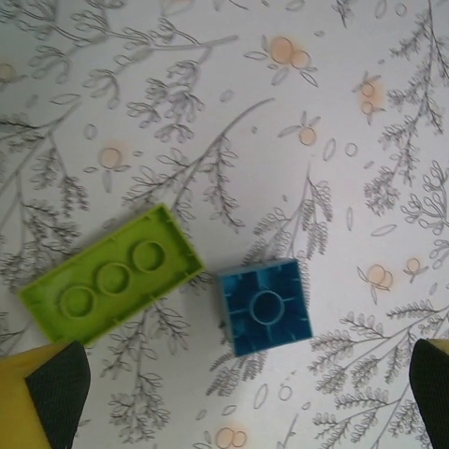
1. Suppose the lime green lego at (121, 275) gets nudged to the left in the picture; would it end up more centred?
No.
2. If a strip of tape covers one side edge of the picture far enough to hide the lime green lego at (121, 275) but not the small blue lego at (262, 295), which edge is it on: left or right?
Left.
